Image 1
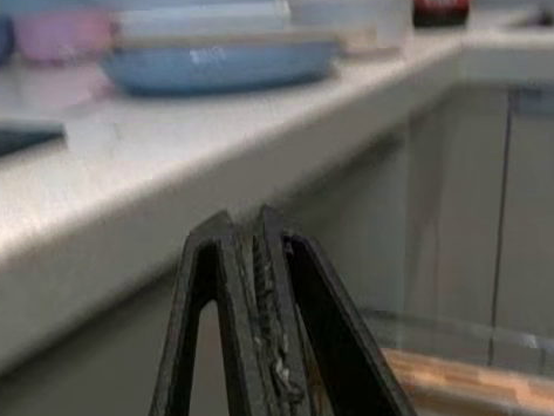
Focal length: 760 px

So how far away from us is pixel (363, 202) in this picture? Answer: roughly 30.7 inches
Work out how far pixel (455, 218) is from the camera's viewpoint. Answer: roughly 32.6 inches
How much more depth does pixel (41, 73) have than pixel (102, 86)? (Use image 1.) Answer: roughly 4.1 inches
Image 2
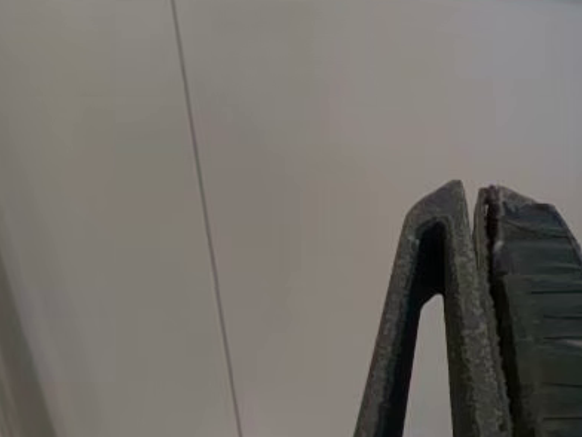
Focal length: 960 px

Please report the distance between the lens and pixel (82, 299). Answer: roughly 32.5 inches
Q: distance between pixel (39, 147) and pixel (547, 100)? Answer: roughly 16.2 inches
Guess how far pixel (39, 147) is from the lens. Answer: roughly 29.8 inches
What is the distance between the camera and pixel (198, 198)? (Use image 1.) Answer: roughly 13.9 inches
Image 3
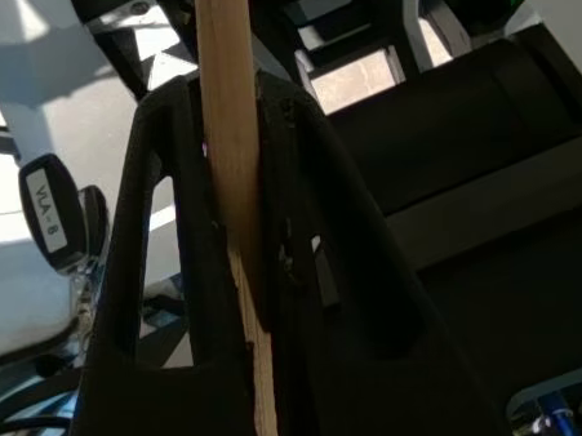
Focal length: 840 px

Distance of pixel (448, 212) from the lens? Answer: roughly 13.7 inches
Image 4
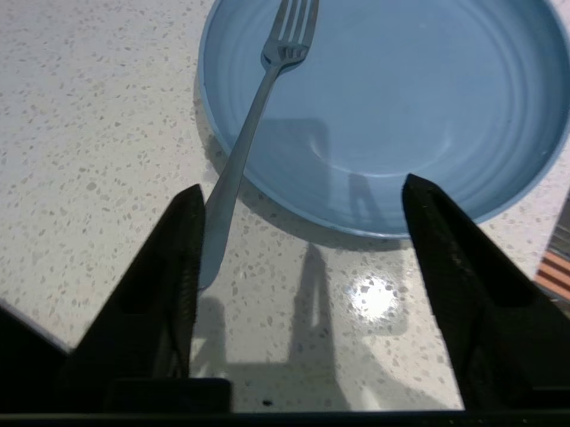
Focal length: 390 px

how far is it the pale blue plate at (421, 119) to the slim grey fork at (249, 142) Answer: roughly 3.7 inches
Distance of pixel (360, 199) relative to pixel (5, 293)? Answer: roughly 7.4 inches
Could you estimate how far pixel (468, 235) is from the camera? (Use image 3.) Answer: roughly 13.3 inches
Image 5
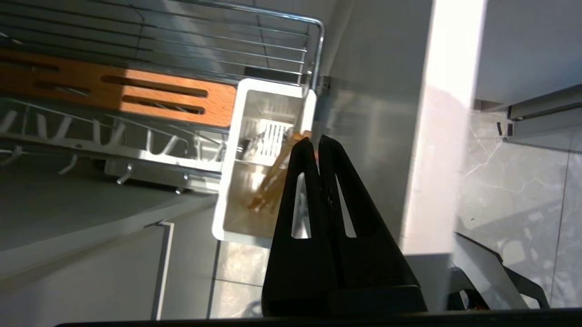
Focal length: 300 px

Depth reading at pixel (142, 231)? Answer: roughly 15.1 inches
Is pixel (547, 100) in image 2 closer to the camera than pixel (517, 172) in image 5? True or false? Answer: true
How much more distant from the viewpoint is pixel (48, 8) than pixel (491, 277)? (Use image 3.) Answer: roughly 7.9 inches
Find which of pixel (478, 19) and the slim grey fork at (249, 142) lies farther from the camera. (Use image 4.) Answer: pixel (478, 19)
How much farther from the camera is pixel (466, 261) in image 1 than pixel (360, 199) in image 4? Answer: 25.4 inches
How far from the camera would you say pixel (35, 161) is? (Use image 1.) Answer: roughly 14.2 inches
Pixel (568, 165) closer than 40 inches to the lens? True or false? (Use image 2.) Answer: true
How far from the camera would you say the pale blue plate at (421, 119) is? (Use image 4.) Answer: roughly 8.1 inches
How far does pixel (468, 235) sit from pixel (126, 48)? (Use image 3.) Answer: roughly 14.3 inches
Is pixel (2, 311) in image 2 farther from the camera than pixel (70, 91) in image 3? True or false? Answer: true
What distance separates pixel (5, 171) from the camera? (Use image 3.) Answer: roughly 39.7 inches
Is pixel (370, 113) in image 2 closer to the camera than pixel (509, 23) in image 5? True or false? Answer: false
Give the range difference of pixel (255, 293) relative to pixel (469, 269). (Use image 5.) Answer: roughly 9.7 inches
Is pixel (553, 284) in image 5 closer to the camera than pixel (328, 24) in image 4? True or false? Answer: false
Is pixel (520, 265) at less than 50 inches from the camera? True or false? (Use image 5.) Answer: true
